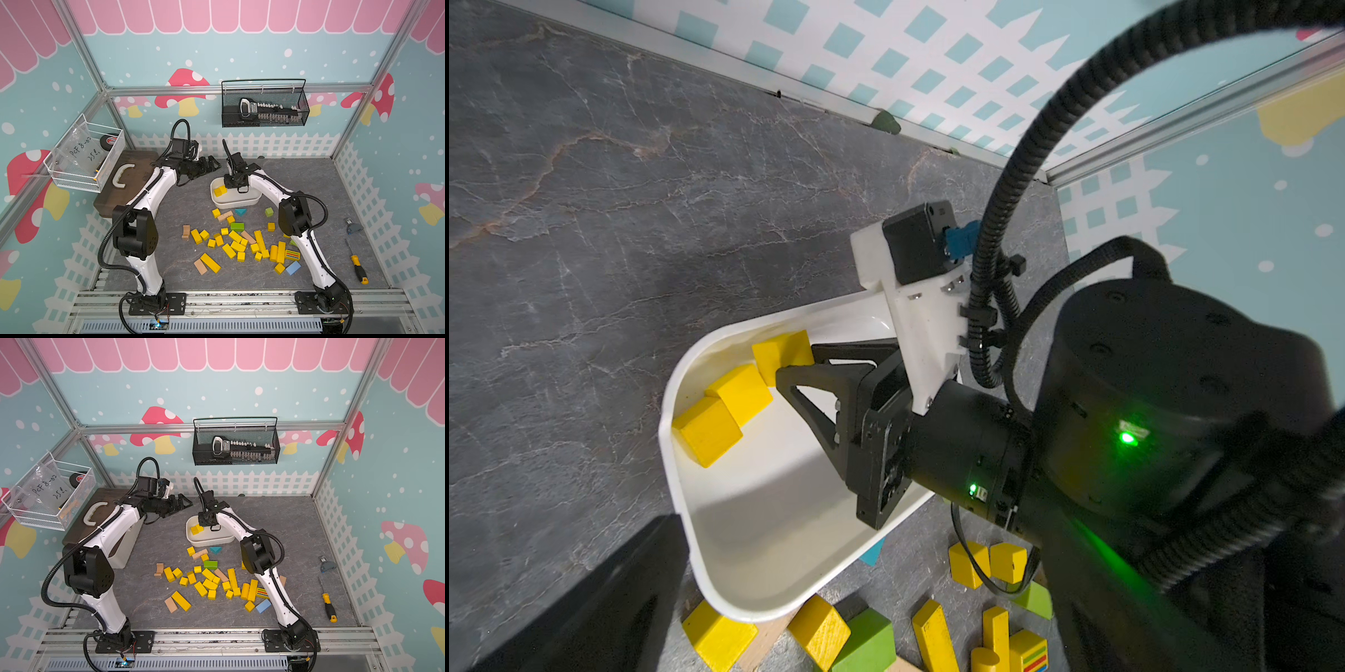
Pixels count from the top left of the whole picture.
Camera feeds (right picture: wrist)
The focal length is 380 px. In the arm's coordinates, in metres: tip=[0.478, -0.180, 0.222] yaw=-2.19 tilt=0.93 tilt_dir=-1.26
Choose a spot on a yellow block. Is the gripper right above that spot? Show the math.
Yellow block: pixel (781, 351)
Where the gripper would land: (673, 465)
Gap right in the picture: about 0.045 m
Gap up in the picture: about 0.068 m
Picture right, in the arm's axes = (cos(yaw), sin(yaw)) = (cos(-2.19), sin(-2.19)) = (-0.580, -0.814)
Picture up, in the arm's axes = (-sin(yaw), cos(yaw)) = (0.814, -0.580)
Move = gap right * picture right + gap up * picture up = 0.045 * (-0.580, -0.814) + 0.068 * (0.814, -0.580) = (0.029, -0.076) m
Goal = tip + move = (0.478, -0.180) + (0.029, -0.076) = (0.507, -0.256) m
Distance to move = sqrt(0.029^2 + (-0.076)^2) = 0.081 m
Lined up (within 0.02 m)? 0.081 >= 0.02, so no
